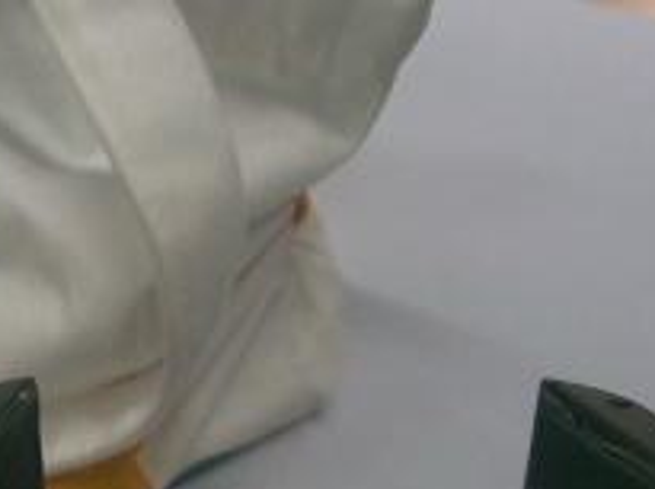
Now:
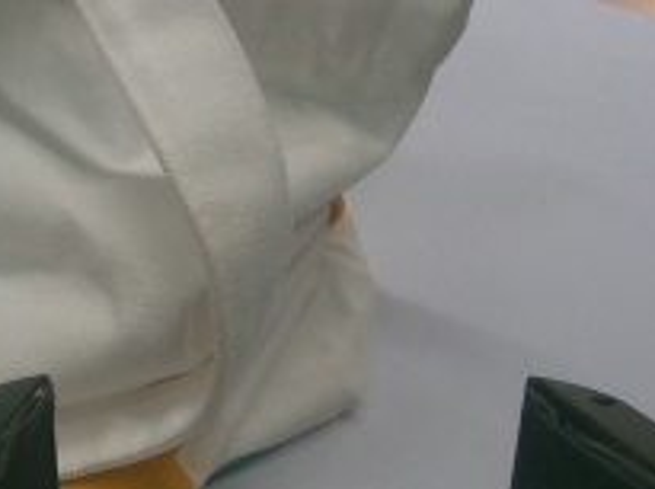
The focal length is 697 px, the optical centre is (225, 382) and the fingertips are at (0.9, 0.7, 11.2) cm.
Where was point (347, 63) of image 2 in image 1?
[309, 59]
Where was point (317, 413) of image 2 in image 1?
[285, 413]
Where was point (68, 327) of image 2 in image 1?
[20, 326]
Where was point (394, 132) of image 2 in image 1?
[359, 130]
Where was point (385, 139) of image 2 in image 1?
[349, 136]
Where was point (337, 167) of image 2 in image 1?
[299, 164]
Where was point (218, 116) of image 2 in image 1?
[168, 115]
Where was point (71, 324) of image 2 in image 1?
[24, 323]
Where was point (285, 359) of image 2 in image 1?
[251, 358]
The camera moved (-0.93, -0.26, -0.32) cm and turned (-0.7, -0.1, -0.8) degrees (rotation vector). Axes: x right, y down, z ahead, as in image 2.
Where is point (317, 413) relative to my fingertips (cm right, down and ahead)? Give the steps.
In image 1: (285, 413)
Lens distortion: small
Corrected for the turn = (285, 413) rotated by (0.7, 0.1, 0.8) degrees = (286, 405)
Disparity in x = 286 - 317 = -31 px
Pixels from centre = 286 - 225 = 61 px
Depth = (focal length × move right - pixels from centre × move ahead) / disparity = (697 × (-0.93) - 61 × (-0.32)) / (-31) = (-648.21 - (-19.52)) / (-31) = -628.69 / (-31) = 20.3 cm
Right of the camera = (x - centre x) × depth / focal length = (317 - 225) × 20.3 / 697 = 2.7 cm
Down from the camera = (y - centre y) × depth / focal length = (413 - 382) × 20.3 / 697 = 0.9 cm
Offset = (right, down, depth) - fingertips = (2.7, 0.9, 20.3) - (0.9, 0.7, 11.2) = (1.8, 0.2, 9.1) cm
Is that point where the fingertips would close? no
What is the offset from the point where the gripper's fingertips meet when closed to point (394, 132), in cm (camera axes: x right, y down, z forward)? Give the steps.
In image 1: (359, 130)
Lens distortion: small
Corrected for the turn = (359, 130) rotated by (0.7, 0.1, 0.8) degrees = (364, 122)
Disparity in x = 364 - 394 = -30 px
Pixels from centre = 364 - 225 = 139 px
Depth = (focal length × move right - pixels from centre × move ahead) / disparity = (697 × (-0.93) - 139 × (-0.32)) / (-30) = (-648.21 - (-44.48)) / (-30) = -603.73 / (-30) = 20.1 cm
Right of the camera = (x - centre x) × depth / focal length = (394 - 225) × 20.1 / 697 = 4.9 cm
Down from the camera = (y - centre y) × depth / focal length = (132 - 382) × 20.1 / 697 = -7.2 cm
Offset = (right, down, depth) - fingertips = (4.9, -7.2, 20.1) - (0.9, 0.7, 11.2) = (4.0, -7.9, 8.9) cm
Is that point where the fingertips would close? no
